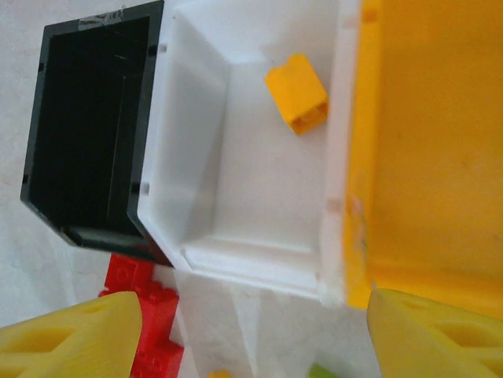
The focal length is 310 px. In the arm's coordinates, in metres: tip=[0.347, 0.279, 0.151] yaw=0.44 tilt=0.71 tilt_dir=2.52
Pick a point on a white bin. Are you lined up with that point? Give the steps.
White bin: at (196, 164)
Going straight down, the gripper lands at: (314, 272)
Gap right in the picture ≈ -0.085 m
Gap up in the picture ≈ 0.074 m
Picture right, in the arm's axes = (cos(yaw), sin(yaw)) = (cos(0.44), sin(0.44)) = (0.905, 0.426)
Picture up, in the arm's axes = (-sin(yaw), cos(yaw)) = (-0.426, 0.905)
Move = gap right * picture right + gap up * picture up = -0.085 * (0.905, 0.426) + 0.074 * (-0.426, 0.905) = (-0.108, 0.031) m
New position = tip + move = (0.347, 0.279) + (-0.108, 0.031) = (0.239, 0.310) m
Length of the move = sqrt((-0.108)^2 + 0.031^2) = 0.112 m
Lined up (within 0.02 m)? 0.112 >= 0.02, so no
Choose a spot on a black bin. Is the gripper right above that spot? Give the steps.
Black bin: at (86, 134)
Going straight down, the gripper lands at: (314, 272)
Gap right in the picture ≈ -0.200 m
Gap up in the picture ≈ 0.114 m
Picture right, in the arm's axes = (cos(yaw), sin(yaw)) = (cos(0.44), sin(0.44)) = (0.905, 0.426)
Picture up, in the arm's axes = (-sin(yaw), cos(yaw)) = (-0.426, 0.905)
Move = gap right * picture right + gap up * picture up = -0.200 * (0.905, 0.426) + 0.114 * (-0.426, 0.905) = (-0.230, 0.018) m
New position = tip + move = (0.347, 0.279) + (-0.230, 0.018) = (0.117, 0.297) m
Length of the move = sqrt((-0.230)^2 + 0.018^2) = 0.231 m
Lined up (within 0.02 m)? 0.231 >= 0.02, so no
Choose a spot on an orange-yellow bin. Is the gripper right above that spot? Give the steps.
Orange-yellow bin: at (432, 119)
Going straight down, the gripper lands at: (314, 272)
Gap right in the picture ≈ 0.073 m
Gap up in the picture ≈ 0.093 m
Picture right, in the arm's axes = (cos(yaw), sin(yaw)) = (cos(0.44), sin(0.44)) = (0.905, 0.426)
Picture up, in the arm's axes = (-sin(yaw), cos(yaw)) = (-0.426, 0.905)
Move = gap right * picture right + gap up * picture up = 0.073 * (0.905, 0.426) + 0.093 * (-0.426, 0.905) = (0.026, 0.115) m
New position = tip + move = (0.347, 0.279) + (0.026, 0.115) = (0.373, 0.394) m
Length of the move = sqrt(0.026^2 + 0.115^2) = 0.118 m
Lined up (within 0.02 m)? 0.118 >= 0.02, so no
